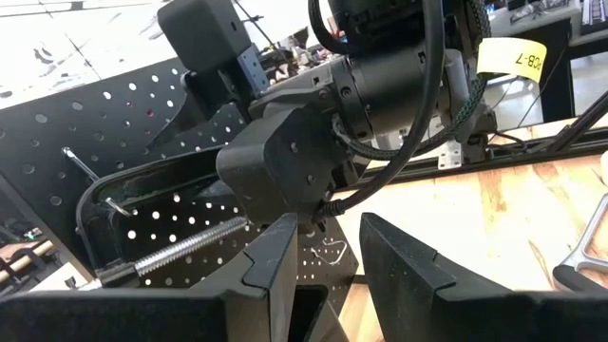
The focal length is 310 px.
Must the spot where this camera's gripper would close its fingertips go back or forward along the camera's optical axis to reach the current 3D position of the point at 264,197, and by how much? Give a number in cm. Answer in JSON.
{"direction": "forward", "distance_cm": 4.6}

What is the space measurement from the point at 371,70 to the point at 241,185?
0.312 ft

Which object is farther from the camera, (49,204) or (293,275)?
(49,204)

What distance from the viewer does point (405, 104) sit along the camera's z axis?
17.3cm

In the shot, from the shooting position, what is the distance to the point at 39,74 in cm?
303.5

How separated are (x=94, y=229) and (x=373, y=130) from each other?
0.209 metres

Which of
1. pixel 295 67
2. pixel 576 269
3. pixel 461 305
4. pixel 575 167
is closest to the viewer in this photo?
pixel 461 305

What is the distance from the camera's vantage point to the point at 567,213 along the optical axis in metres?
0.492

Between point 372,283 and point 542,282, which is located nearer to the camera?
point 372,283

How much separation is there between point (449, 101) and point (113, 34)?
14.432 ft

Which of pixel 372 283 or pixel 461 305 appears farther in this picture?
pixel 372 283

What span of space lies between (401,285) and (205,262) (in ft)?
0.855

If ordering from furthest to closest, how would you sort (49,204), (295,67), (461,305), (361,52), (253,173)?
(295,67) > (49,204) > (361,52) > (253,173) > (461,305)

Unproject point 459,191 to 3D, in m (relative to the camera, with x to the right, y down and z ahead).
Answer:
(0.327, 0.037, 0.656)

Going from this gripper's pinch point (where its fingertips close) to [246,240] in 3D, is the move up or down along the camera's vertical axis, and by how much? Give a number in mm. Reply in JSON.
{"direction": "down", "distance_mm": 56}

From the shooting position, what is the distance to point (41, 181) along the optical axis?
20.2cm

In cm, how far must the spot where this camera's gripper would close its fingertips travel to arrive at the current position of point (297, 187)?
5.5

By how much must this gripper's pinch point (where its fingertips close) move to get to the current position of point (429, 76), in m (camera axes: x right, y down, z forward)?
(0.043, -0.061, 0.023)

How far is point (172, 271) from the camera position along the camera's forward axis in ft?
0.874

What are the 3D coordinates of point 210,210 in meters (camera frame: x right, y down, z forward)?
(-0.097, 0.036, 0.310)

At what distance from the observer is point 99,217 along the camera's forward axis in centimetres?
22.5

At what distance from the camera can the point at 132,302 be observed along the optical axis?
0.034m

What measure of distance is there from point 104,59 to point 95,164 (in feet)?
13.494

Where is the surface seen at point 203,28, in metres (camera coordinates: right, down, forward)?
(-0.055, -0.078, 0.163)

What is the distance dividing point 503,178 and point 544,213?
0.450 ft

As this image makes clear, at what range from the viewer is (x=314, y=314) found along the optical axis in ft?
0.930

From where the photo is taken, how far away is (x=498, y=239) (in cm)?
50.2
